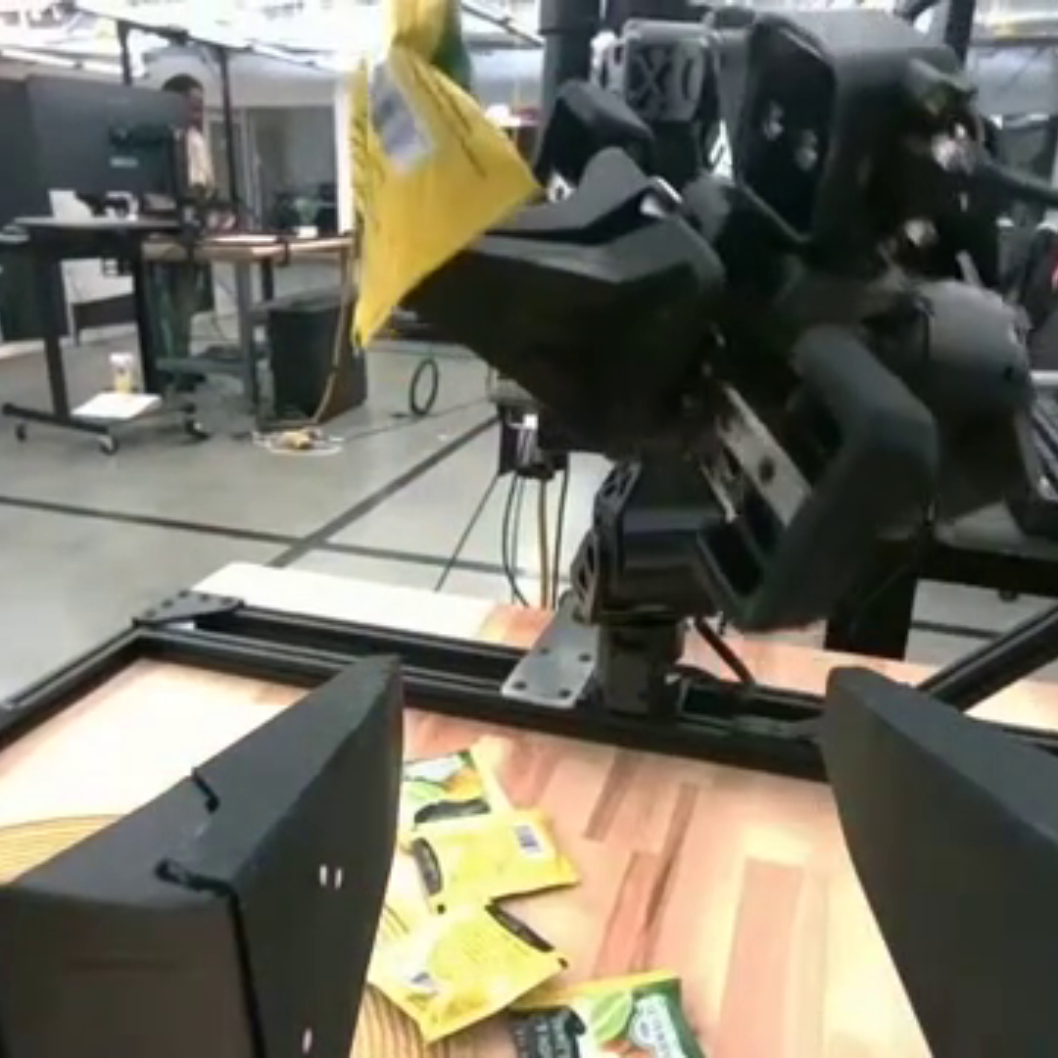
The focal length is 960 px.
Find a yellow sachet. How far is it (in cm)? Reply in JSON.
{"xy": [468, 959], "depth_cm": 42.4}
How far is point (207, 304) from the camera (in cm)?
489.2
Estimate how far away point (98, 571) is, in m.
3.05
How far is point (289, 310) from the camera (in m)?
4.61
